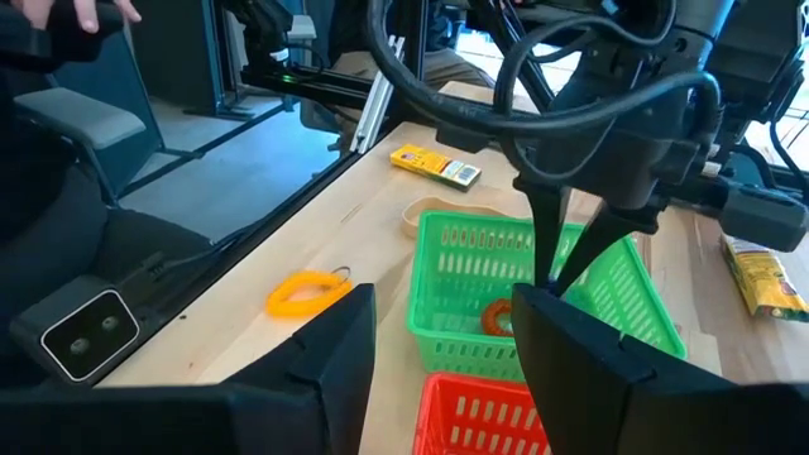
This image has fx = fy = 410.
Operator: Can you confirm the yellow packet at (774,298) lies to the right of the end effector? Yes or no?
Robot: Yes
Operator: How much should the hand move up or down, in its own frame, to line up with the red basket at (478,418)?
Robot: 4.3 inches down
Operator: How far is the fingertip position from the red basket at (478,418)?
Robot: 5.1 inches
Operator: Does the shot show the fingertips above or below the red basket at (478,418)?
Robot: Above
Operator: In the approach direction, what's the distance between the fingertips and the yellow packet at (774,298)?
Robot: 6.7 inches
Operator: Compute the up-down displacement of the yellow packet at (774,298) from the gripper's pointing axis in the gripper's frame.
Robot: 4.0 inches down
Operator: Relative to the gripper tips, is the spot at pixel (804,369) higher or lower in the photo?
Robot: Lower
